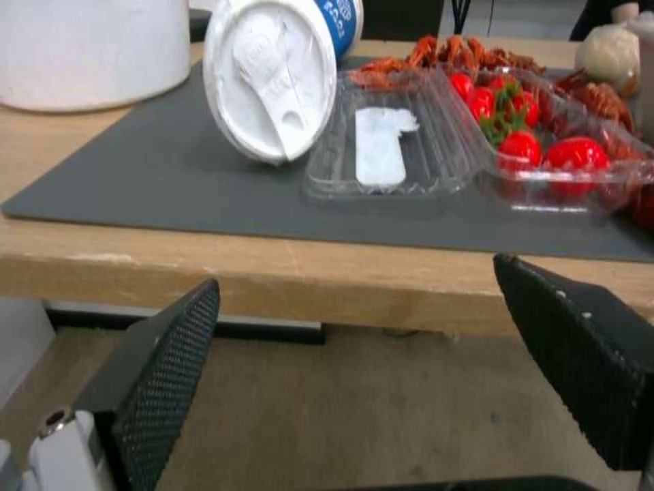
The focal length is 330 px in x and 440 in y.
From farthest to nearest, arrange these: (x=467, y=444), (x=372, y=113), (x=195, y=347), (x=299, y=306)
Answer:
(x=467, y=444), (x=372, y=113), (x=299, y=306), (x=195, y=347)

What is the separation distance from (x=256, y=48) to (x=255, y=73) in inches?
0.44

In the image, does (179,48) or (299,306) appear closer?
(299,306)

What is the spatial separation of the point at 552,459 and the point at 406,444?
1.296 ft

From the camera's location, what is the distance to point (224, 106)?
0.687 feet

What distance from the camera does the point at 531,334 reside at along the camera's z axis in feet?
0.323

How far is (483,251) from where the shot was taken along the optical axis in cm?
18.0

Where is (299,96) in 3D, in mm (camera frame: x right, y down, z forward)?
(-17, -75, 215)

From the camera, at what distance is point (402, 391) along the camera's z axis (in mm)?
996

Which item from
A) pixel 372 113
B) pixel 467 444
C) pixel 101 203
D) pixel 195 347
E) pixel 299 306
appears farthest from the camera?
pixel 467 444

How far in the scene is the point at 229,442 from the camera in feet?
2.866

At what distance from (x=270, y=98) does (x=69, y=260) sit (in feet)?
0.427

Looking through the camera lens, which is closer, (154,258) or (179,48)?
(154,258)

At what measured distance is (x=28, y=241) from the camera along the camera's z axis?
0.179m

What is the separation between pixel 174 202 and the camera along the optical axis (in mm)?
206

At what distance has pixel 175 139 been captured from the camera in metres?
0.273

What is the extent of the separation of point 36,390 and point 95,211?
1.083 metres

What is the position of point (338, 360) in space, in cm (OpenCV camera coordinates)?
(4.3, 26.4, 106.1)

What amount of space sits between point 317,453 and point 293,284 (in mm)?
797

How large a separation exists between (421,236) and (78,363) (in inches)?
47.17

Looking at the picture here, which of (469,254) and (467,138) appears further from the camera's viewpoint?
(467,138)

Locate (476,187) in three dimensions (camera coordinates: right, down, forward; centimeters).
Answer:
(10.1, -3.2, 22.2)

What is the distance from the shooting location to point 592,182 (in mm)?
186
